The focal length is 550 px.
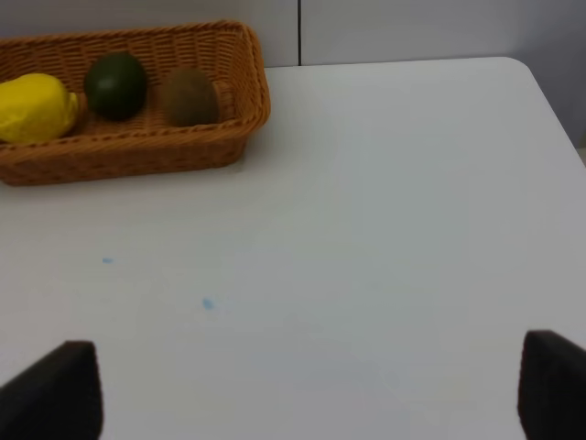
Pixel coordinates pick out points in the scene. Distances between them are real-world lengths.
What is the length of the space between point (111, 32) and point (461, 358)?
1.583ft

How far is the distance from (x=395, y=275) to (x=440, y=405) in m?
0.115

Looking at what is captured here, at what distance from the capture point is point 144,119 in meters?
0.591

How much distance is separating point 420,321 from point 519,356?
75 mm

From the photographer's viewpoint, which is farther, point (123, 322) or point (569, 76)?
point (569, 76)

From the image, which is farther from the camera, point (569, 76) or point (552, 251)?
point (569, 76)

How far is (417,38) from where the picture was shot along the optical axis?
2.186 feet

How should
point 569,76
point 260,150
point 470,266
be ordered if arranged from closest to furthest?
point 470,266, point 260,150, point 569,76

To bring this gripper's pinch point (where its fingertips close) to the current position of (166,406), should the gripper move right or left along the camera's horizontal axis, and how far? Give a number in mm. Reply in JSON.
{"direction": "left", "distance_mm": 94}

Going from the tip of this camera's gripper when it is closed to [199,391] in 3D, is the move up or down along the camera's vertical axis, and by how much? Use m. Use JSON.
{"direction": "down", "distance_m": 0.090}

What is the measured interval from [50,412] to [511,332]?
1.301ft

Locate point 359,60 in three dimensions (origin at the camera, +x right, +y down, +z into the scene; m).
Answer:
(0.081, -0.201, 0.682)

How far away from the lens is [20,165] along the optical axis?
1.632 feet

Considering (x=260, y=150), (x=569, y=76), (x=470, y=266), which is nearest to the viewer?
(x=470, y=266)

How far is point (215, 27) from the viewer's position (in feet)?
2.037

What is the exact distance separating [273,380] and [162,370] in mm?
82

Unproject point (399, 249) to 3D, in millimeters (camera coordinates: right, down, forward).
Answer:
(94, 23, 486)

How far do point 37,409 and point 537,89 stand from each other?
67.3 cm

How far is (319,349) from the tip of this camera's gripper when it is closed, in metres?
0.308

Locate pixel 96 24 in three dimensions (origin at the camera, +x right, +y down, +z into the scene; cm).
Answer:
(-21.8, -22.1, 62.0)

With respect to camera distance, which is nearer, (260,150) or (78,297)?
(78,297)

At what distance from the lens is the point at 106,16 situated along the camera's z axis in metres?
0.614

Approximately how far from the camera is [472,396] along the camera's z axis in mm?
395

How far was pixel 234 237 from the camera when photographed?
1.632 ft

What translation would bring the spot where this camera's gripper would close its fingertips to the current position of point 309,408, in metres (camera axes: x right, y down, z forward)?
(0.006, 0.099, 0.270)

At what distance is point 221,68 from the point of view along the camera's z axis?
641 mm

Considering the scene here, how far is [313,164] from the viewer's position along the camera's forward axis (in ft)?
1.849
